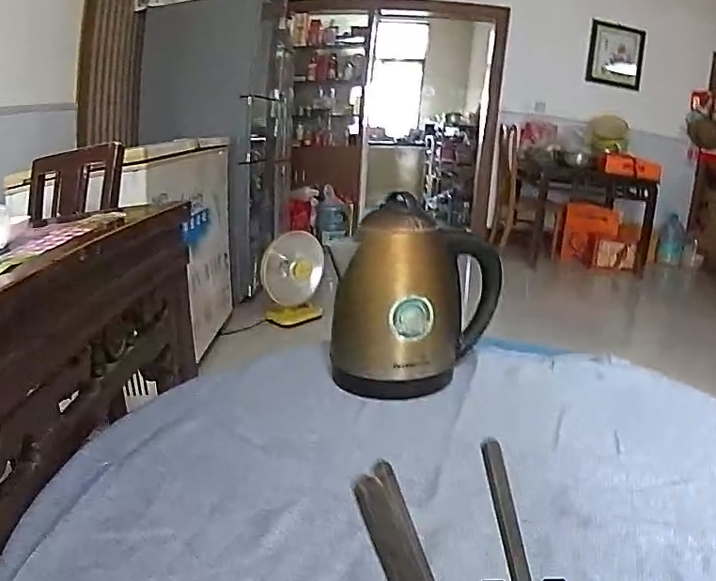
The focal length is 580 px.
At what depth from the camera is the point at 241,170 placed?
2885 millimetres

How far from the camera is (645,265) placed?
424.8cm

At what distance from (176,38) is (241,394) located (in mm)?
2668

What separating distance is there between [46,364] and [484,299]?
1.766 feet

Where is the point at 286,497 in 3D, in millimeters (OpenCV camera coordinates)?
(-69, 179, 489)

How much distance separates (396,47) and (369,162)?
40.33 inches

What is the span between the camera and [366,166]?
4.813 metres

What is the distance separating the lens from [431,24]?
4444 mm

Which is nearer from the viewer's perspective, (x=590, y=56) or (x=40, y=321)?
(x=40, y=321)

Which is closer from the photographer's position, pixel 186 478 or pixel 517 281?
pixel 186 478

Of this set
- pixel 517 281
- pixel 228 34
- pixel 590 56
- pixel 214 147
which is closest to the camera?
pixel 214 147

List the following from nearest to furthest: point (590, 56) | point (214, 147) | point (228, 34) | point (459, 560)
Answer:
point (459, 560) < point (214, 147) < point (228, 34) < point (590, 56)

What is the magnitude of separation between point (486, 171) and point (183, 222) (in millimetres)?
3978

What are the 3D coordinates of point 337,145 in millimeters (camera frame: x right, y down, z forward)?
(-208, -1189, 4624)

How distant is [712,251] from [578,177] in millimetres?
1533

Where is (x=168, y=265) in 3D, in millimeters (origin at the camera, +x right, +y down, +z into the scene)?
(-316, -56, 931)

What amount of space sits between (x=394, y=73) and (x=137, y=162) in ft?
11.276

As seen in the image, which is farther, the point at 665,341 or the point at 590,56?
the point at 590,56

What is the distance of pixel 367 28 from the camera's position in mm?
4422

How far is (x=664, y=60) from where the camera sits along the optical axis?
4.224 m

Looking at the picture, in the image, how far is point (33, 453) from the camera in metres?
0.527

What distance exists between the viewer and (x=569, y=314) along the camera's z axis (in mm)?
2948

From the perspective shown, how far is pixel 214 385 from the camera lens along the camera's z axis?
2.378ft
